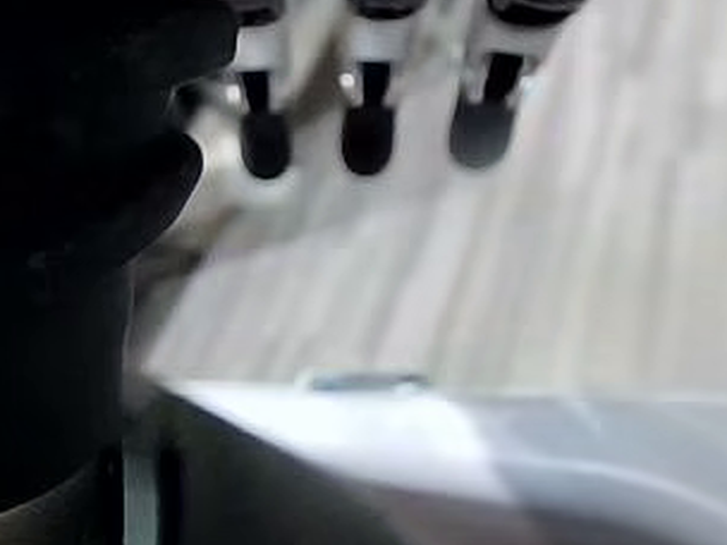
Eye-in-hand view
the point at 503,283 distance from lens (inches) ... 37
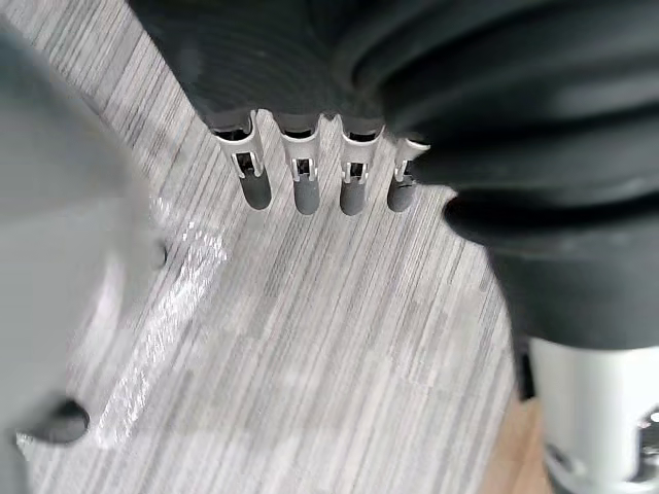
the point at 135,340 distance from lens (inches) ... 20
